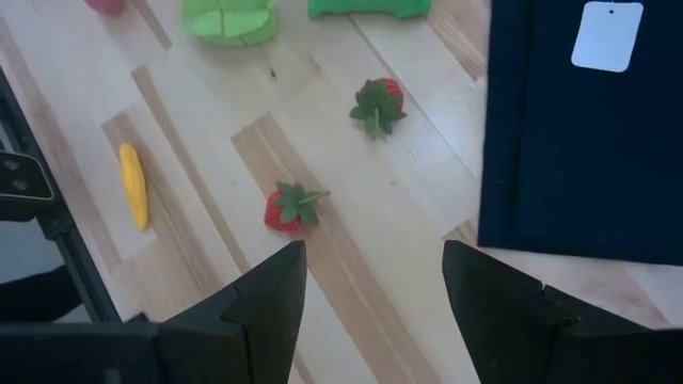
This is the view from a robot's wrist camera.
Query: If the gripper pushed the yellow banana sideways away from itself, which way would the yellow banana slide, left or right, from the camera's view? Format: JSON
Result: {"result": "left"}
Query: Which way would a fan aimed from the yellow banana at the small red toy strawberry at pixel (378, 110) push the air, left or right as seen by the camera? Format: JSON
Result: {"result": "right"}
Query: If the picture were flipped upside down, would the small red toy strawberry at pixel (378, 110) be below the yellow banana? Format: JSON
Result: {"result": "yes"}
